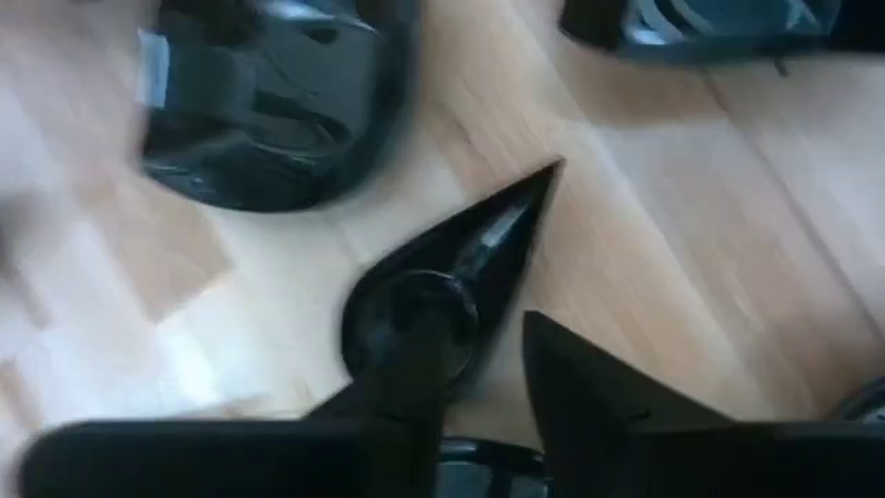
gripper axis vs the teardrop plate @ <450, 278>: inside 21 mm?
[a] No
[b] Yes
b
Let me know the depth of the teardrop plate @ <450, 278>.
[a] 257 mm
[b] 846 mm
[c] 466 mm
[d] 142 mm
d
